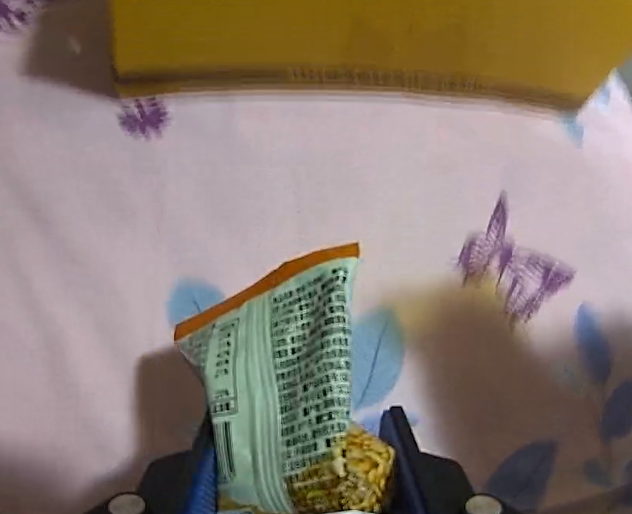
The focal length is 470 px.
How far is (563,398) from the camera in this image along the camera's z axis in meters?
0.20

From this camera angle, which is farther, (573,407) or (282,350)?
(573,407)

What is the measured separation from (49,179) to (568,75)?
319 mm

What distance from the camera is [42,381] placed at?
0.15 metres

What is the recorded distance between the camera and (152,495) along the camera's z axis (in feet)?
0.26

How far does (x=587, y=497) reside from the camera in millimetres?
176

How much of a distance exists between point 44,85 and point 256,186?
0.14 metres

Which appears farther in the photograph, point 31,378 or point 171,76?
point 171,76

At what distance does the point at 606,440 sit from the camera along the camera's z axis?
19.3 centimetres

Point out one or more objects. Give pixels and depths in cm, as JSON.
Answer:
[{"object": "small orange-edged snack packet", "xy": [287, 363], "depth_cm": 10.4}, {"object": "yellow shoebox", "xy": [347, 9], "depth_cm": 20.6}]

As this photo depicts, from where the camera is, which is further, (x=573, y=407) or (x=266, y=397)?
(x=573, y=407)

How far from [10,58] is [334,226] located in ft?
0.73

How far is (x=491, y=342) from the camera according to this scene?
204 mm

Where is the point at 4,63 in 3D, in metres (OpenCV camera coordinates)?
(-0.184, -0.121, 0.222)

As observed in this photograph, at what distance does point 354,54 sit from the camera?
23.4 centimetres

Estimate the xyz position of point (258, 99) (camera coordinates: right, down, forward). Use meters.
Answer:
(-0.030, -0.085, 0.243)

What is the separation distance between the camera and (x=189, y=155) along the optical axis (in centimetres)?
21.6

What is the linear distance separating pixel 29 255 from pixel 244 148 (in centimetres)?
11.2
